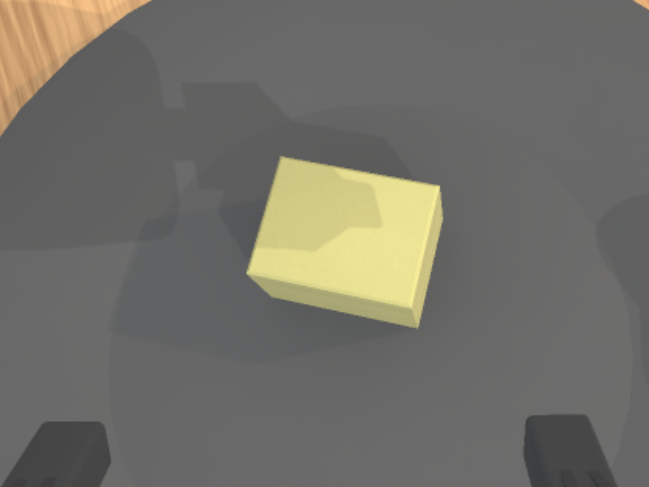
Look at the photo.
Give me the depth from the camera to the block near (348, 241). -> roughly 197 mm
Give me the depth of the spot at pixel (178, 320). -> roughly 229 mm
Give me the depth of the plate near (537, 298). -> roughly 213 mm
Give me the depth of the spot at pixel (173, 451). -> roughly 219 mm
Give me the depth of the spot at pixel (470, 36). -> roughly 233 mm
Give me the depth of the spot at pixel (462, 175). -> roughly 227 mm
